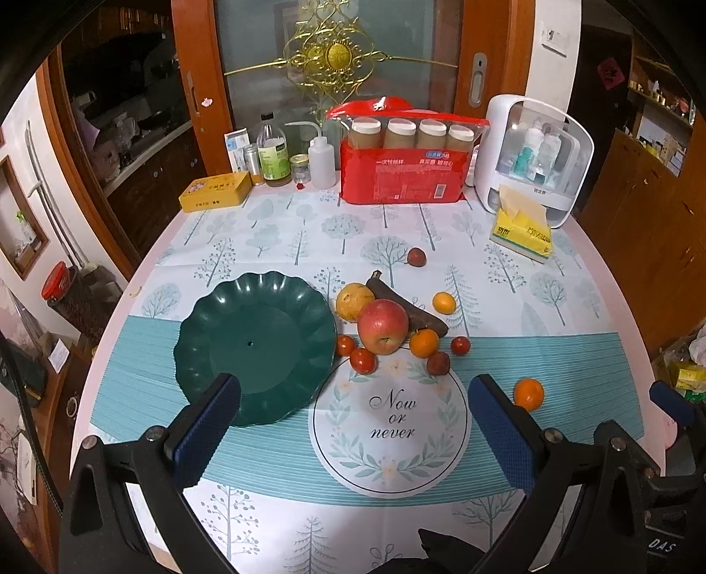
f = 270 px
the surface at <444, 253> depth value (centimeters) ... 48.2
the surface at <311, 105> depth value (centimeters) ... 57.5
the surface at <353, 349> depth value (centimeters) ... 34.8
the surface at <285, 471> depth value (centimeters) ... 26.6
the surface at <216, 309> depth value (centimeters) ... 39.1
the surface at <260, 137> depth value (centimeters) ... 54.3
